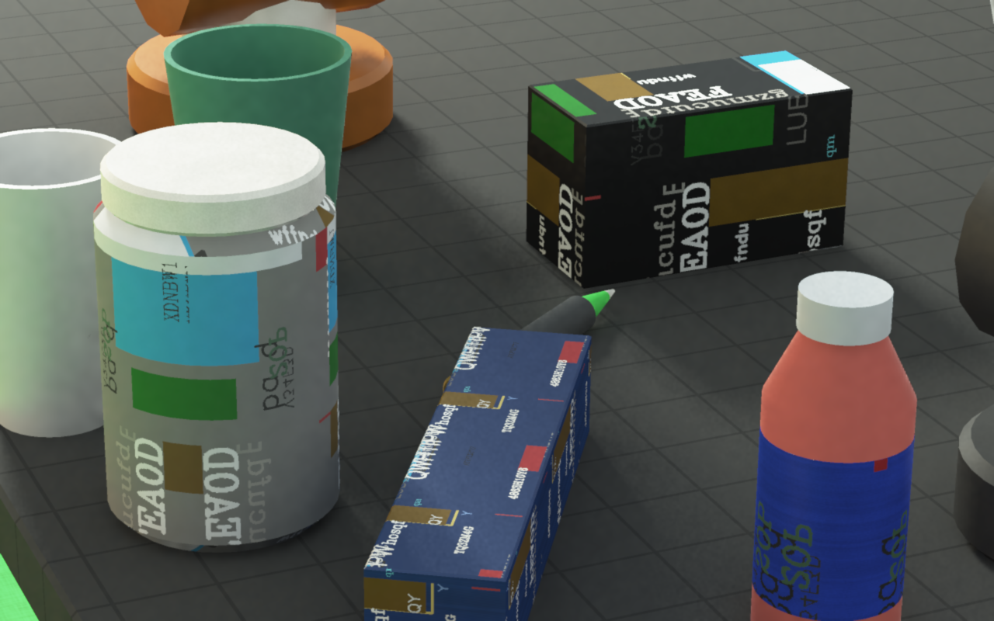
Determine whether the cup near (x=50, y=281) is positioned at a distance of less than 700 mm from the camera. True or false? False
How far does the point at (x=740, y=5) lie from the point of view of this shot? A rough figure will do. About 1586 mm
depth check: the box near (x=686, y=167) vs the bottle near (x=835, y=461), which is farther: The box
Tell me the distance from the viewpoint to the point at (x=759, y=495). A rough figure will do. About 906 mm
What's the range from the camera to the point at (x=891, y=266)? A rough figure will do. About 1223 mm
